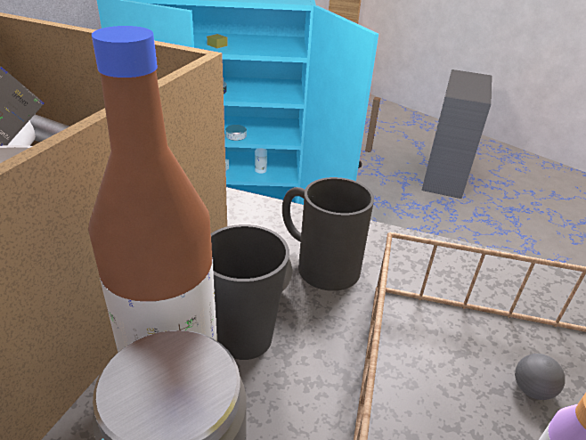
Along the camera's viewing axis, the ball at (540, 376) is 420 millimetres out.
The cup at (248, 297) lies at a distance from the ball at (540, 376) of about 259 millimetres.
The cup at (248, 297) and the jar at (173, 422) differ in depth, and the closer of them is the jar.
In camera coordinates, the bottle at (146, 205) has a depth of 280 millimetres.
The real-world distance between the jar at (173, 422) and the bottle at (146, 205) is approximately 119 millimetres.
